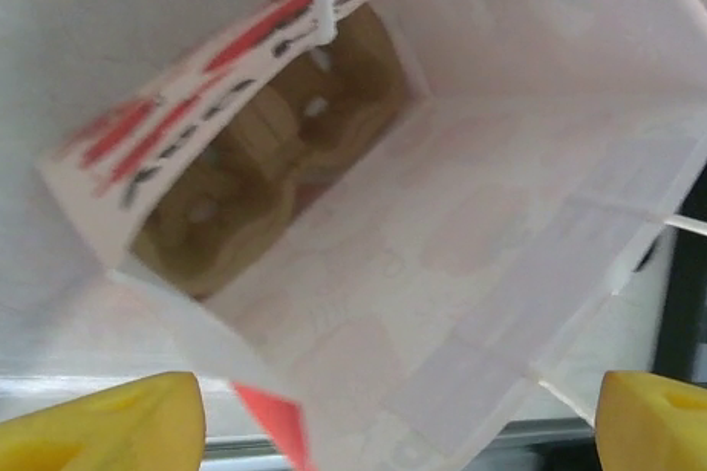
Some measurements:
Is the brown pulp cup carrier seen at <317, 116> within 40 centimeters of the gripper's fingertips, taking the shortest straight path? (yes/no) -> yes
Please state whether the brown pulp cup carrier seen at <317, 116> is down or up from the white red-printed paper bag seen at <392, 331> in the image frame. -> up
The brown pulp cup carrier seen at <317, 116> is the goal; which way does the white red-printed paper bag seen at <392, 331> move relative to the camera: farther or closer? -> farther
